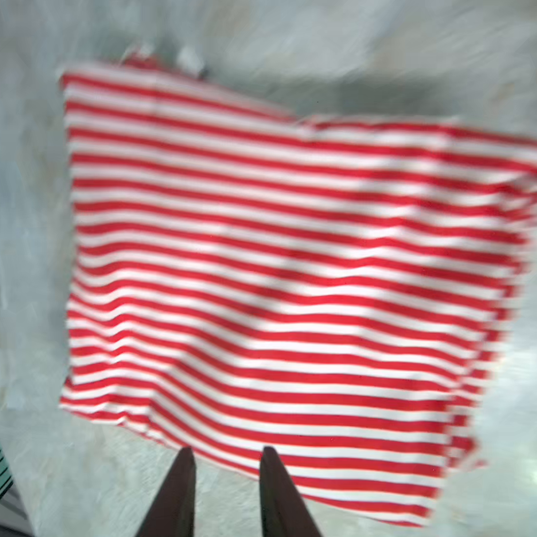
What's the planar correction from the current tool axis to the striped cloth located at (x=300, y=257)?
(A) right: 1.4 inches; up: 0.7 inches
(B) left: 1.4 inches; up: 0.7 inches
A
Distance the end effector must still advance to draw level with the striped cloth?
(A) 11.9 inches
(B) 6.5 inches
(C) 3.6 inches
(D) 2.0 inches
C
